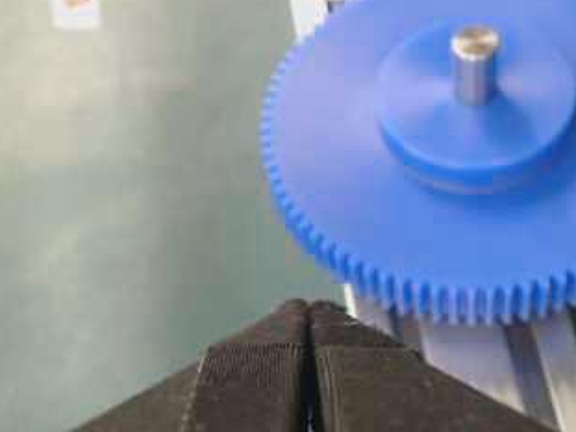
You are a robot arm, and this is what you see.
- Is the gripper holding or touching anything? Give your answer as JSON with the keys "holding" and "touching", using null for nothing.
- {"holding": null, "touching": null}
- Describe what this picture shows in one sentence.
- A dark, ridged gripper with its fingers together is in front of a large blue toothed gear on a metal shaft, mounted over silver metal rails above a grey-green surface.
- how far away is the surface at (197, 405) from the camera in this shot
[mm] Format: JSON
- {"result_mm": 113}
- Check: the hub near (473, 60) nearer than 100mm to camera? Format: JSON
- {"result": false}
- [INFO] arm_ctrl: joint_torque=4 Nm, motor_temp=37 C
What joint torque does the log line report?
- The log line reports a joint torque of 4 Nm.
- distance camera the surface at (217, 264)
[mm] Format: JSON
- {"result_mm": 379}
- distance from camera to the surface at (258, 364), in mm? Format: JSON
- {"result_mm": 126}
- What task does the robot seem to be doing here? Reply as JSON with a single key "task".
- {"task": "working with a gear assembly, perhaps fitting or removing a gear"}
